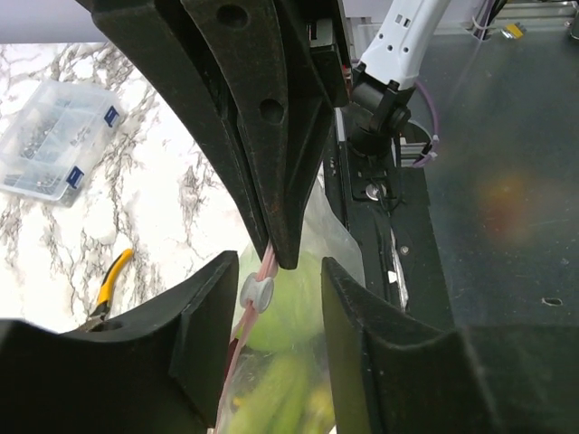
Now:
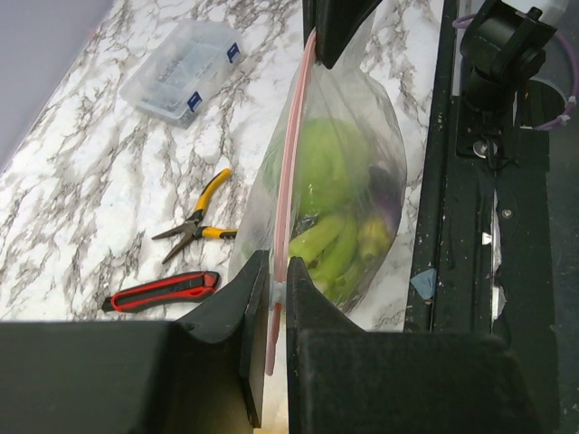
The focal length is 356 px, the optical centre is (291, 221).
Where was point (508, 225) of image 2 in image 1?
[408, 261]
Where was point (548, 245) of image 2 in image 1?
[441, 273]
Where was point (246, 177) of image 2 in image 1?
[150, 254]
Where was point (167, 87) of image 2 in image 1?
[38, 163]
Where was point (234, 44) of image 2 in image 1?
[111, 108]
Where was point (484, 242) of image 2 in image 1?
[391, 280]
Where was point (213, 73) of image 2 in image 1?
[92, 142]
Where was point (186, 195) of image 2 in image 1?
[84, 286]
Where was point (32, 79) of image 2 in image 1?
out of view
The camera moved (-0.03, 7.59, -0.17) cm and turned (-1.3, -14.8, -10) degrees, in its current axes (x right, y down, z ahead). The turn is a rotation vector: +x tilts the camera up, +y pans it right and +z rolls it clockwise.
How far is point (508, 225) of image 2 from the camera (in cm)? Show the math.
Match in image 1: (408, 261)
Lens distortion: small
With the camera's turn undone = (408, 261) rotated by (1.3, 14.8, 10) degrees = (511, 288)
Parallax in y = 288 - 225 = 63 px
Pixels from centre = 288 - 221 = 67 px
Depth = (focal length × move down - pixels from centre × move ahead) / parallax = (356 × 7.59 - 67 × (-0.17)) / 63 = (2702.04 - (-11.39)) / 63 = 2713.43 / 63 = 43.1 cm
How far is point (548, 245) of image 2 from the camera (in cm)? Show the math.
Match in image 1: (441, 273)
Lens distortion: small
With the camera's turn undone = (441, 273) rotated by (1.3, 14.8, 10) degrees = (551, 310)
Parallax in y = 310 - 245 = 65 px
Pixels from centre = 310 - 221 = 89 px
Depth = (focal length × move down - pixels from centre × move ahead) / parallax = (356 × 7.59 - 89 × (-0.17)) / 65 = (2702.04 - (-15.13)) / 65 = 2717.17 / 65 = 41.8 cm
